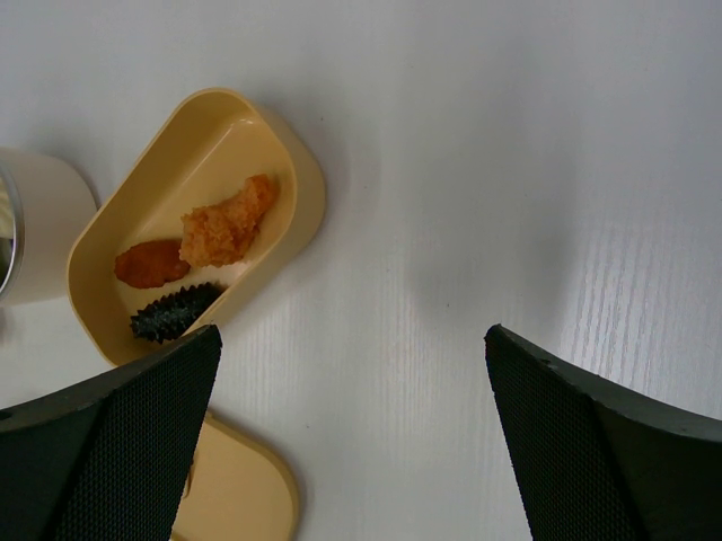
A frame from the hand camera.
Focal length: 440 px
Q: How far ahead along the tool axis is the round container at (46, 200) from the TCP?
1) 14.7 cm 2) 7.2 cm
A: 1
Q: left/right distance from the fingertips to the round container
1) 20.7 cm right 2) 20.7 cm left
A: 2
